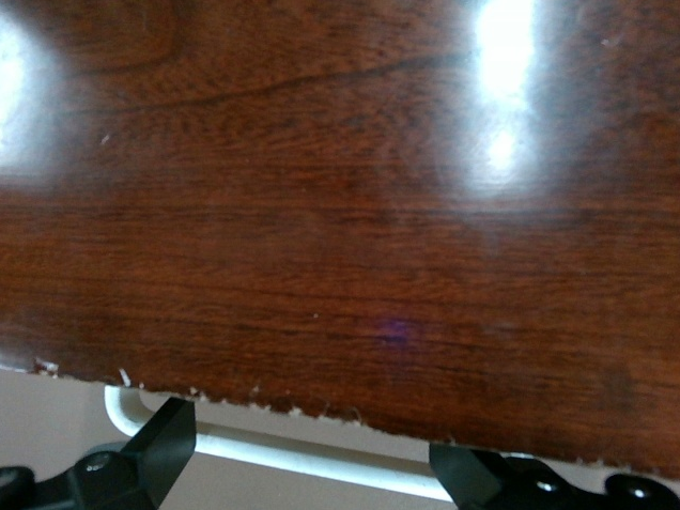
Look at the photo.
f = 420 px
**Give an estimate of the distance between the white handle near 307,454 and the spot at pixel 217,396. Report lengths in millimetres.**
Approximately 70mm.

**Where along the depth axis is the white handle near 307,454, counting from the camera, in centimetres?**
I'd estimate 15.7cm.

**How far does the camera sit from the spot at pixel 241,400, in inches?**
It's about 4.0in away.

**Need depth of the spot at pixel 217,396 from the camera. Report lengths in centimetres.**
I'd estimate 10.4cm.

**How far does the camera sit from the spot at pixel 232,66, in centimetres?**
Depth: 11.4cm.

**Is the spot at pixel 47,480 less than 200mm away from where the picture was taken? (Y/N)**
Y

